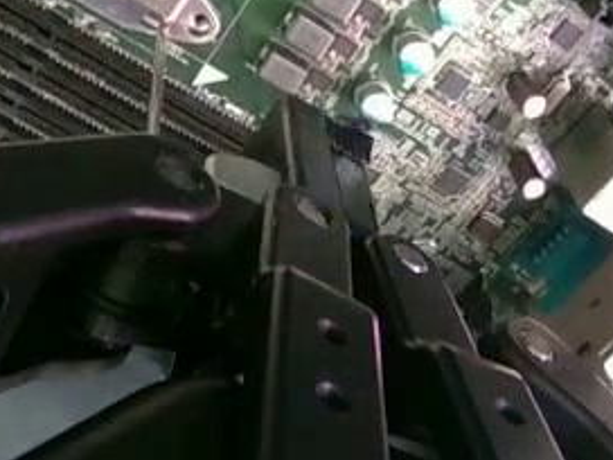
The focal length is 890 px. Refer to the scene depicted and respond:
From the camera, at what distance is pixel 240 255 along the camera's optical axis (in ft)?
0.37

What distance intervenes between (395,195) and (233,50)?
0.06 meters

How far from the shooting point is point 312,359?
88 mm

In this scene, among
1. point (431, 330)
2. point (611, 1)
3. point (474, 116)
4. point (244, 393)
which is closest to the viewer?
point (244, 393)

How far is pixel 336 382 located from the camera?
8.6 centimetres

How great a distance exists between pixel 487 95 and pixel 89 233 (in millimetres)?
142

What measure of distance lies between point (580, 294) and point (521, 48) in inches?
2.51

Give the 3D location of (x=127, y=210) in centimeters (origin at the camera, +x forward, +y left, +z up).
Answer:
(9.9, 2.0, 0.2)

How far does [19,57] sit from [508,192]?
0.413ft

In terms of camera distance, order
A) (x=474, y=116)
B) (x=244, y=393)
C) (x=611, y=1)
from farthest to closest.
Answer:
(x=474, y=116) → (x=611, y=1) → (x=244, y=393)

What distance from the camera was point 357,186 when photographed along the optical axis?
0.14 meters

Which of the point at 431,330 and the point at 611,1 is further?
the point at 611,1

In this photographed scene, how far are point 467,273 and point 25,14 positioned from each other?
0.13m

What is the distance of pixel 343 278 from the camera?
0.11 meters

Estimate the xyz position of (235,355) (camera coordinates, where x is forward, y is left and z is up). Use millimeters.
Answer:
(96, 8, -13)

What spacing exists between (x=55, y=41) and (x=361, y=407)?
0.15 m

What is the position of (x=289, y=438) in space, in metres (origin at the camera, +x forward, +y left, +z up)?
(0.076, 0.002, -0.018)

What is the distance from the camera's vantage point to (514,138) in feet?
0.73

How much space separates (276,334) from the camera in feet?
0.29

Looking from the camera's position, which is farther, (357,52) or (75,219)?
(357,52)

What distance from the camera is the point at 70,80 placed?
208 mm

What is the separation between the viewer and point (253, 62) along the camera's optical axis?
0.692ft

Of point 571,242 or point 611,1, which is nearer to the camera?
point 611,1
